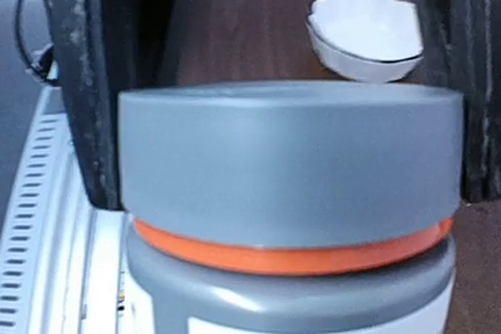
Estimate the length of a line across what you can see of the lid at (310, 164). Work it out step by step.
True span ≈ 4.2 cm
Edge pixels: (121, 164), (460, 164)
Span in pixels = 460 − 121 = 339 px
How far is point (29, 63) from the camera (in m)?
0.478
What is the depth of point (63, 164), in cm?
39.8
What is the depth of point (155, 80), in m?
0.088
